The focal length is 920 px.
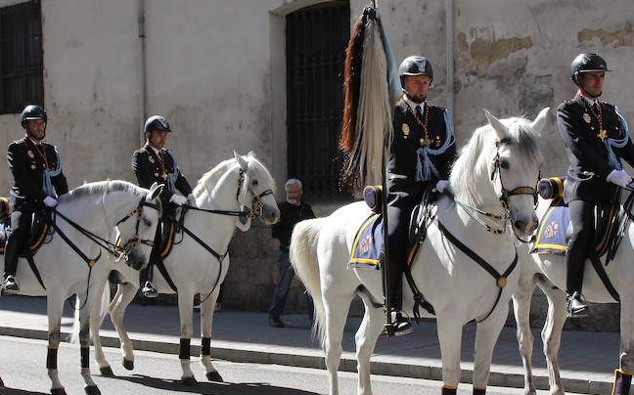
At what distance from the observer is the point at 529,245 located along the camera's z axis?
25.5ft

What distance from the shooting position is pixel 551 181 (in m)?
6.71

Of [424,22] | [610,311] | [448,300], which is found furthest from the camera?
[424,22]

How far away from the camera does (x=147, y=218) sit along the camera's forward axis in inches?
361

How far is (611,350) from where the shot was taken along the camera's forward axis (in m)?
10.4

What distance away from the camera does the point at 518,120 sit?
5.91m

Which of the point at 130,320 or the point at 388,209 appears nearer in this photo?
the point at 388,209

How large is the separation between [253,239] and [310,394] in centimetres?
710

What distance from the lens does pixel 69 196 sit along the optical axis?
9.43 m

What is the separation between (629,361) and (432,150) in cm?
214

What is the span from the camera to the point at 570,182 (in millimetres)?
7336

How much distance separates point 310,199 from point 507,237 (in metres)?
9.48

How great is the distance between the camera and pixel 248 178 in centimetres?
1001

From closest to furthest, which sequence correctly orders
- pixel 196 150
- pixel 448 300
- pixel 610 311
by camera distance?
1. pixel 448 300
2. pixel 610 311
3. pixel 196 150

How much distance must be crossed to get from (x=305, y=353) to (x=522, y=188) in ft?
19.2

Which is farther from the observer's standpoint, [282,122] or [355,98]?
[282,122]

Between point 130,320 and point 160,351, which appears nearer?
point 160,351

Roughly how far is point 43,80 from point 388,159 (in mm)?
14520

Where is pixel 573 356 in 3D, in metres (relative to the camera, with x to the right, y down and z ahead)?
(2.84, 1.76, 10.03)

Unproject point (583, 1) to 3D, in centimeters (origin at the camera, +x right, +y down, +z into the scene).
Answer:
(358, -264, 1229)

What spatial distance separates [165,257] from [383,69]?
417cm

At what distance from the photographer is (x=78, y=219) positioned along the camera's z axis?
30.4 feet

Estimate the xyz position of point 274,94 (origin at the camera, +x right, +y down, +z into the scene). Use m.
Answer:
(-0.73, -1.77, 15.83)
